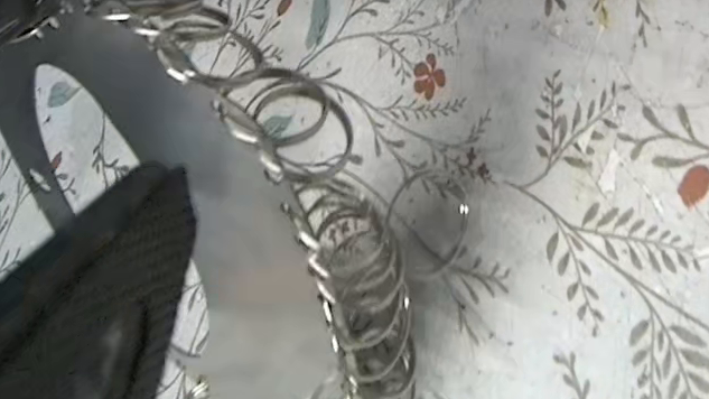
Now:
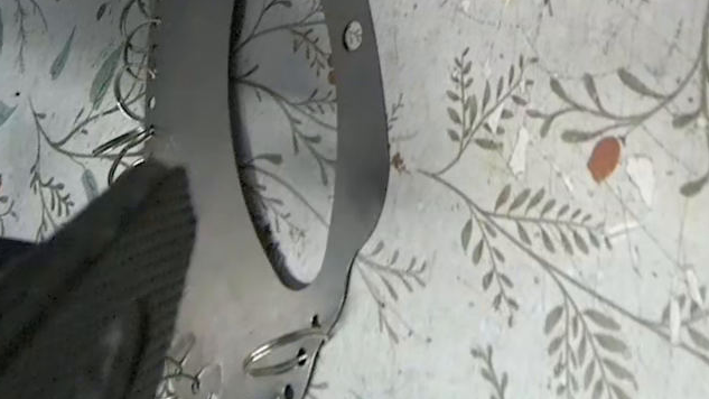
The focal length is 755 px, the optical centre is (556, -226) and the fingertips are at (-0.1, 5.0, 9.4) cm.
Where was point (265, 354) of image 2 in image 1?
[339, 347]
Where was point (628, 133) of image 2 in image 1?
out of view
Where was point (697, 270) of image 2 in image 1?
out of view
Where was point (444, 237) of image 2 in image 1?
[528, 247]
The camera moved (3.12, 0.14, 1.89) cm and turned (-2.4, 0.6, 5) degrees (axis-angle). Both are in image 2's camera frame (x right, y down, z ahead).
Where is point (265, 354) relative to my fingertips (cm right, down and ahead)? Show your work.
Same point in image 1: (339, 347)
Lens distortion: small
With the camera's turn undone = (339, 347) rotated by (2.4, -0.6, -5) degrees = (385, 316)
Parallax in x = 385 - 265 = 120 px
Pixels from centre = 385 - 556 = -171 px
Depth = (focal length · move right - pixels from centre · move ahead) / parallax = (755 · 3.12 - (-171) · 1.89) / 120 = (2355.6 - (-323.19)) / 120 = 2678.79 / 120 = 22.3 cm
Right of the camera ≈ -8.6 cm
Down from the camera ≈ 16.1 cm
Offset = (right, down, depth) - fingertips = (-8.6, 16.1, 22.3) - (-0.1, 5.0, 9.4) = (-8.5, 11.1, 12.9) cm
Would the fingertips close on that exact spot? no
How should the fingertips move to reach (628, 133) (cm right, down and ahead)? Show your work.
Same point in image 1: out of view, so can't triangulate
Estimated depth ≈ 18.3 cm
Right of the camera ≈ 1.8 cm
Down from the camera ≈ 8.2 cm
Offset = (right, down, depth) - fingertips = (1.8, 8.2, 18.3) - (-0.1, 5.0, 9.4) = (1.9, 3.2, 8.9) cm
Would the fingertips close on that exact spot? no
